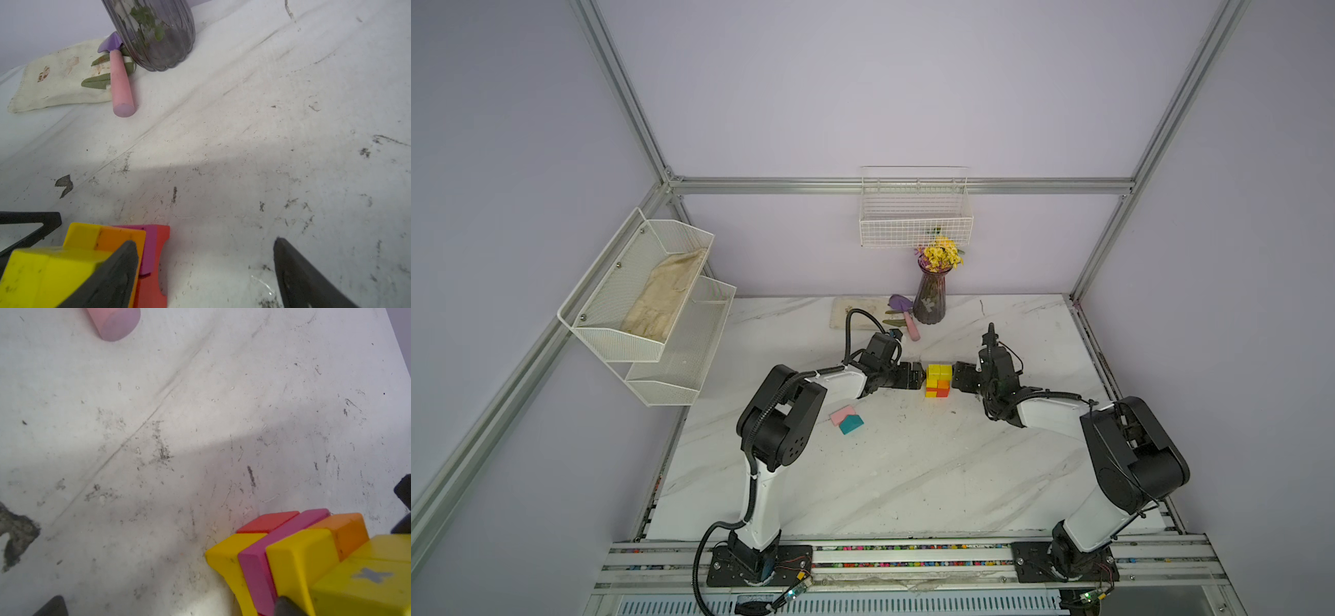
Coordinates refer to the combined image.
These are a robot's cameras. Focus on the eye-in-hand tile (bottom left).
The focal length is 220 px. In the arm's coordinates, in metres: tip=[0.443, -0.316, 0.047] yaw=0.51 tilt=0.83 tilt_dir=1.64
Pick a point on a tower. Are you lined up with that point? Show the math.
Tower: pixel (306, 562)
Where the gripper would land if it went straight down: (150, 599)
Gap right in the image ≈ 0.045 m
Gap up in the image ≈ 0.019 m
Image right, in the arm's axes = (cos(yaw), sin(yaw)) = (cos(0.51), sin(0.51)) = (0.873, 0.488)
Image up, in the arm's axes = (-sin(yaw), cos(yaw)) = (-0.488, 0.873)
Move = gap right × image right + gap up × image up = 0.045 × (0.873, 0.488) + 0.019 × (-0.488, 0.873) = (0.030, 0.039) m
Goal = tip + move = (0.443, -0.316) + (0.030, 0.039) = (0.473, -0.277) m
Length of the move = √(0.030² + 0.039²) = 0.049 m
Lined up (within 0.02 m)? 0.049 ≥ 0.02, so no
